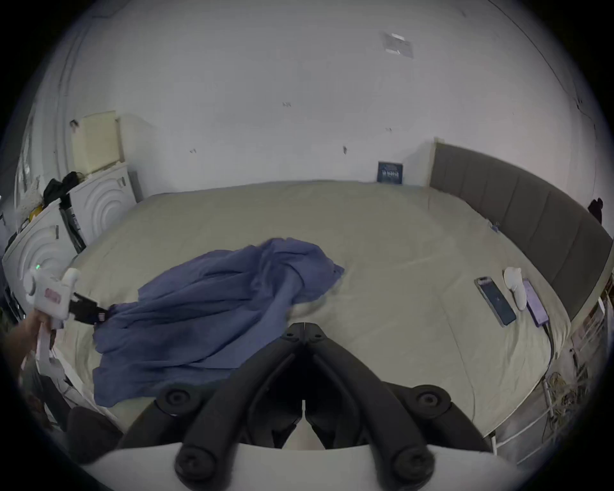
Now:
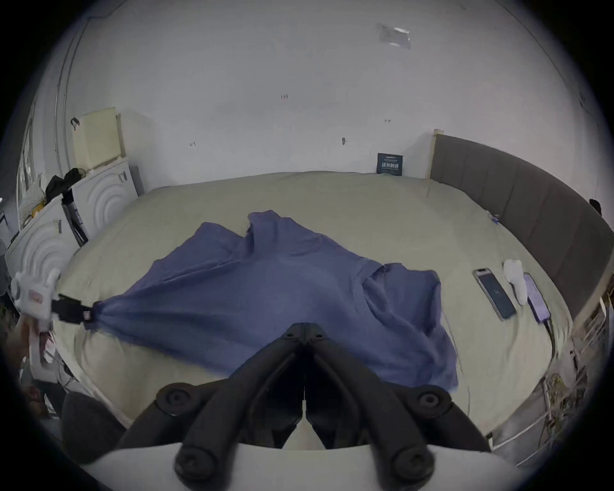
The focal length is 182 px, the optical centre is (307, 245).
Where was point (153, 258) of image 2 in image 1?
[156, 268]
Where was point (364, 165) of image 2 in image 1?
[365, 173]
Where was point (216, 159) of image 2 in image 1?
[217, 166]
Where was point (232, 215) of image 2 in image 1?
[236, 225]
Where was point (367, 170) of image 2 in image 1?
[368, 179]
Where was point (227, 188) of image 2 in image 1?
[229, 196]
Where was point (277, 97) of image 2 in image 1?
[279, 105]
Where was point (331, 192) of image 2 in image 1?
[334, 202]
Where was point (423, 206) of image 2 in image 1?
[424, 216]
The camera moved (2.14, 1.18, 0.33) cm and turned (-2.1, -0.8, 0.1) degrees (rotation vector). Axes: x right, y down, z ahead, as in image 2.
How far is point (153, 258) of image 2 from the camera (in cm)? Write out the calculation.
In image 1: (156, 268)
Lens distortion: too large to triangulate
Estimated depth ≈ 36.9 cm
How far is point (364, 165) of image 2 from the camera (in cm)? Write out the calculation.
In image 1: (365, 173)
Lens distortion: too large to triangulate
Estimated depth ≈ 102.7 cm
